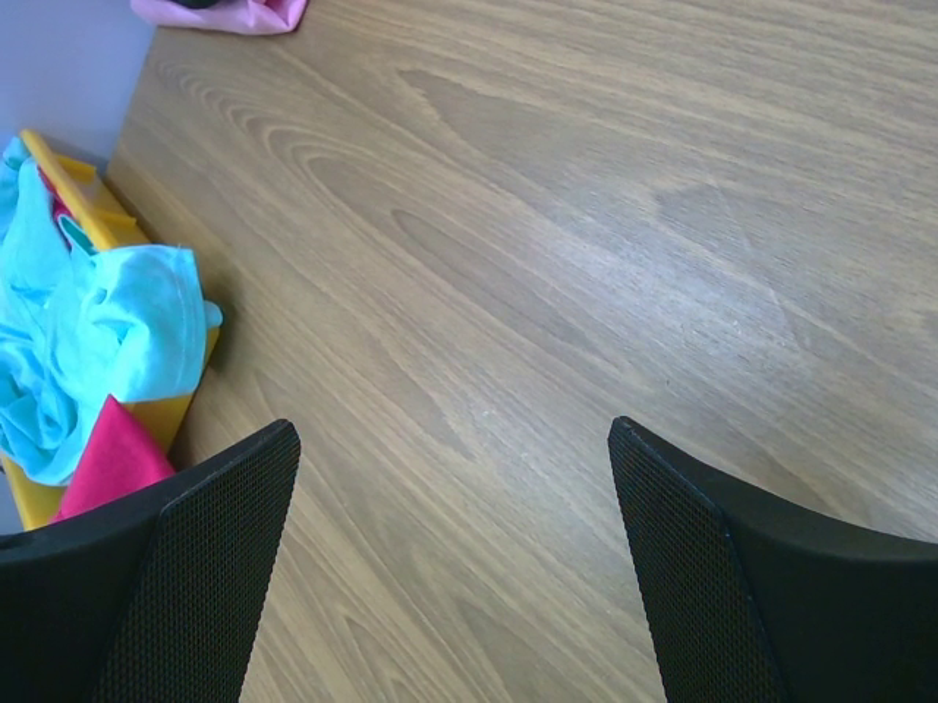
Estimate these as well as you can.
Moving forward 16 centimetres along where it's aimed, does the hand stay short of the cloth seen at x=122, y=462?
no
What's the sideways correction so the jaws line up with the cloth seen at x=122, y=462? A rough figure will do. Say it as you would aloud.
twenty-four centimetres to the left
